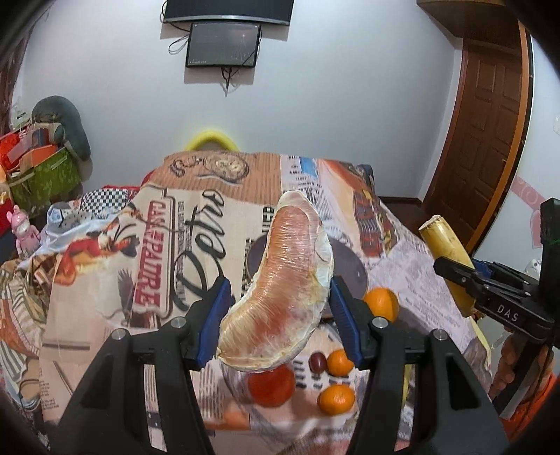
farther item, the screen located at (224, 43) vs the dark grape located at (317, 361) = screen
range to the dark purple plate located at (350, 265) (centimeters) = 34.8
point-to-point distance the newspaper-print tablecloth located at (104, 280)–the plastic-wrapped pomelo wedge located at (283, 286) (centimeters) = 27.9
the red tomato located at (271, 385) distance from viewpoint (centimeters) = 15.7
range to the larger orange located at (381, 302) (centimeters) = 24.5
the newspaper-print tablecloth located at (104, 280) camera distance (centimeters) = 22.1
